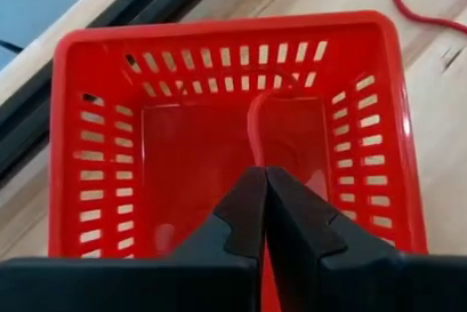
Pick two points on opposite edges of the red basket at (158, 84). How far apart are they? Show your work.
Actual span ~ 11.3 cm
Edges: (51, 138), (410, 131)
Span in pixels = sqrt((410 - 51)**2 + (138 - 131)**2) = 359 px
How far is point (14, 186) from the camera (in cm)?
17.2
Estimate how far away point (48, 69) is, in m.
0.17
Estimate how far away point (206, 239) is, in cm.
6.4
